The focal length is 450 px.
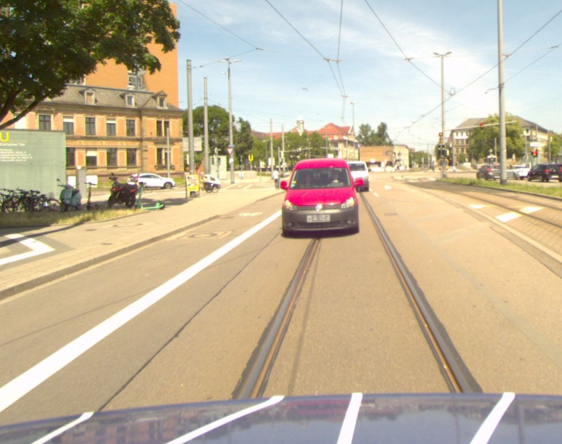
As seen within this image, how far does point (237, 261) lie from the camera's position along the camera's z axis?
868 centimetres

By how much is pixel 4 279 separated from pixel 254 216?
9536 millimetres

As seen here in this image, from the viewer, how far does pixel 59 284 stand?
768cm

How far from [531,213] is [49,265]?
1248cm

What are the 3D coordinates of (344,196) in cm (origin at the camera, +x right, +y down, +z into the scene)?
(155, -60, 1015)

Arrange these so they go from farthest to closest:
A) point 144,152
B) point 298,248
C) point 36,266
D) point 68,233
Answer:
point 144,152, point 68,233, point 298,248, point 36,266

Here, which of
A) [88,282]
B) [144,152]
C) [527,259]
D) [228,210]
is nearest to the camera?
[527,259]

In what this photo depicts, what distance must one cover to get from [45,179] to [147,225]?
16.9 meters

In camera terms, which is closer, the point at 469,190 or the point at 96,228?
the point at 96,228

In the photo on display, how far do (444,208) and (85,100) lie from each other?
2427 inches

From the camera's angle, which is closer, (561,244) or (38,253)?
(561,244)

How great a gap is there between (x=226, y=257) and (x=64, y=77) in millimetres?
12978

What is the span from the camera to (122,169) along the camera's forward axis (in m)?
68.1

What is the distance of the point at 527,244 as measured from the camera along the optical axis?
27.6 feet

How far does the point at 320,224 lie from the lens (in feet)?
31.8

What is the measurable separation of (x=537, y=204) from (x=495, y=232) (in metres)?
7.21

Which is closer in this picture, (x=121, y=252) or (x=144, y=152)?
(x=121, y=252)

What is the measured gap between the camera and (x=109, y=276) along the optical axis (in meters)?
8.27

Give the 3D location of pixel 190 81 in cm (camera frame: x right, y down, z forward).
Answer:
(-458, -764, 2453)

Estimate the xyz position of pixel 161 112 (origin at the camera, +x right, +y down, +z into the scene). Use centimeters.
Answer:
(-1693, -1661, 6951)

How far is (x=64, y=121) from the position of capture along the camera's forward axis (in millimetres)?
63711

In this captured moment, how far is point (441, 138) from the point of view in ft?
134

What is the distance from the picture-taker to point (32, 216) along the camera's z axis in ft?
60.0
